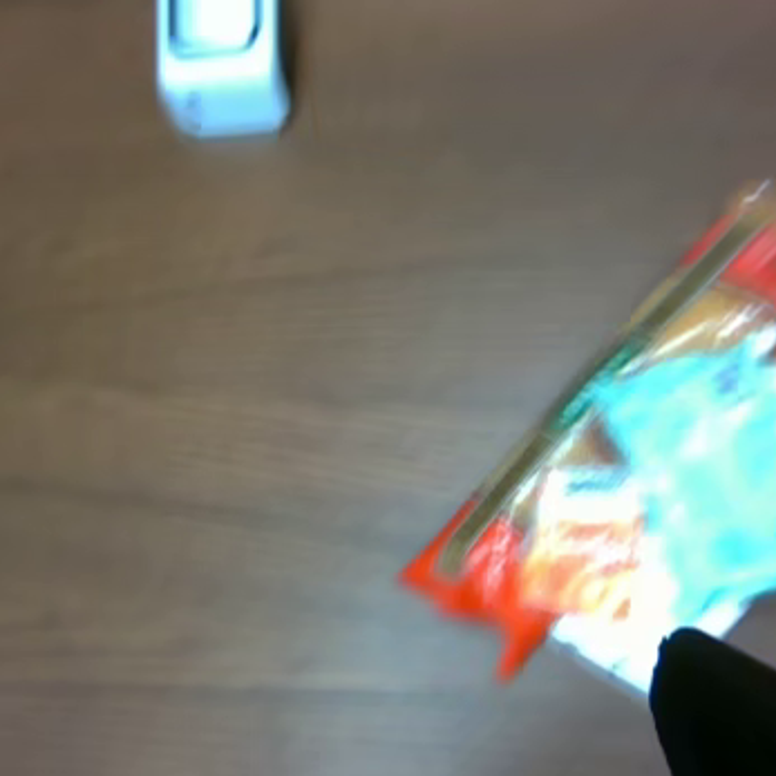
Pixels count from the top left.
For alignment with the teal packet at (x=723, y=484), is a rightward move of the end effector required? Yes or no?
yes

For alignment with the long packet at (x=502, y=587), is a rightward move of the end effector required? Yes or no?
yes

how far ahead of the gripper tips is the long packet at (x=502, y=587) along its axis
Something like 237 mm.

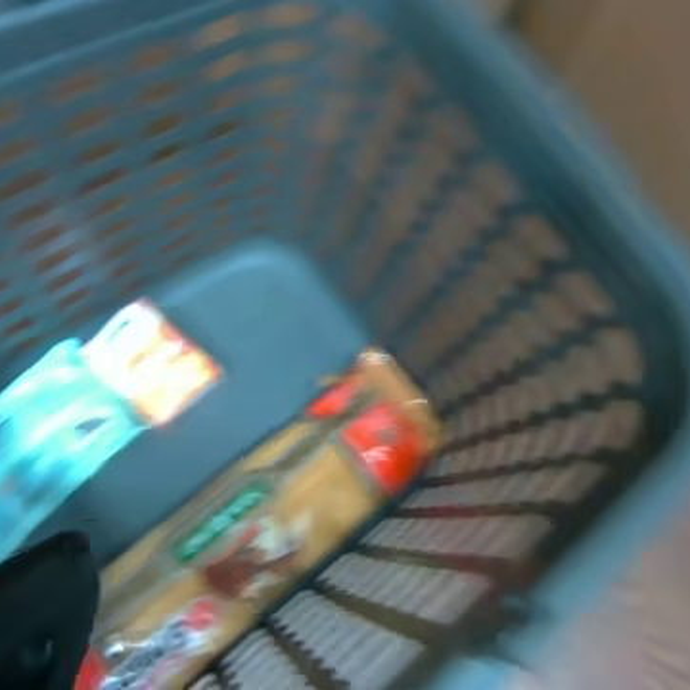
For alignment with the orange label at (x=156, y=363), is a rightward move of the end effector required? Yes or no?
no

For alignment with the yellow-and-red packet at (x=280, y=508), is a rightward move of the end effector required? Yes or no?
no

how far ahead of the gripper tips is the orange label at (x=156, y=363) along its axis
Something like 292 mm.

